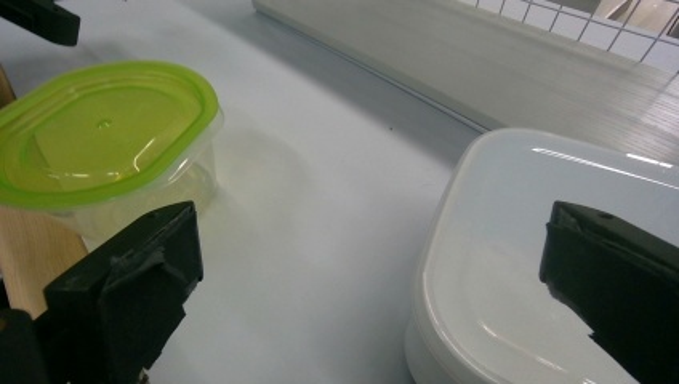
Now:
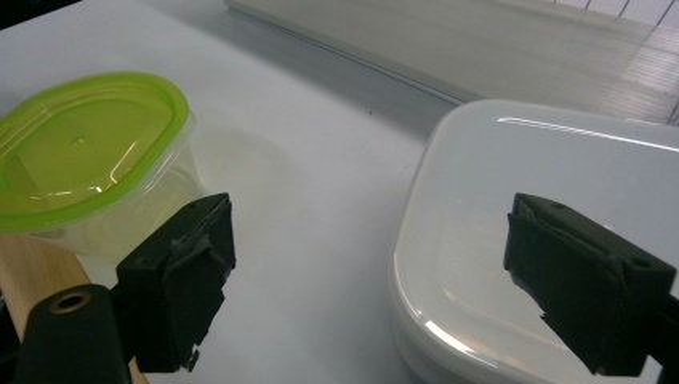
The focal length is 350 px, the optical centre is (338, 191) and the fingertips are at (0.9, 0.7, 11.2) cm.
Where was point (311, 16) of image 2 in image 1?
[339, 28]
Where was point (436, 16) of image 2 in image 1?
[462, 42]
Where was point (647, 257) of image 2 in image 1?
out of view
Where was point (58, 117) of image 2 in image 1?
[86, 98]
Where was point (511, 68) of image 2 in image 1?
[534, 100]
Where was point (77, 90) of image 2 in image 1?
[108, 74]
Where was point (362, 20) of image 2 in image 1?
[389, 37]
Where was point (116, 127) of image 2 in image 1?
[142, 115]
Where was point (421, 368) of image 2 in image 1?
out of view
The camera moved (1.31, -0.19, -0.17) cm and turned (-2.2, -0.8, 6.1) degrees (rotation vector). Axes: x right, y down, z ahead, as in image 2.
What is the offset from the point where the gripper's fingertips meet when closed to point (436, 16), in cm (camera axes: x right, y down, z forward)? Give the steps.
Match in image 1: (462, 42)
Lens distortion: small
Without the rotation = (462, 42) rotated by (2.2, 0.8, -6.1) degrees = (452, 12)
Disparity in x = 452 − 436 = 16 px
Pixels from centre = 452 − 338 = 114 px
Depth = (focal length × move right − pixels from centre × move ahead) / disparity = (350 × 1.31 − 114 × (-0.17)) / 16 = (458.5 − (-19.38)) / 16 = 477.88 / 16 = 29.9 cm
Right of the camera ≈ 8.4 cm
Down from the camera ≈ -15.2 cm
From the fingertips = (right, down, depth) − fingertips = (8.4, -15.2, 29.9) − (0.9, 0.7, 11.2) = (7.5, -15.9, 18.7) cm
Between the fingers? no
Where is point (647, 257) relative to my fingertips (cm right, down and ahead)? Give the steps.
Match in image 1: out of view, so can't triangulate
Estimated depth ≈ 6.4 cm
Right of the camera = (x − centre x) × depth / focal length = (647 − 338) × 6.4 / 350 = 5.7 cm
Down from the camera = (y − centre y) × depth / focal length = (257 − 191) × 6.4 / 350 = 1.2 cm
From the fingertips = (right, down, depth) − fingertips = (5.7, 1.2, 6.4) − (0.9, 0.7, 11.2) = (4.8, 0.5, -4.8) cm
Between the fingers? maybe
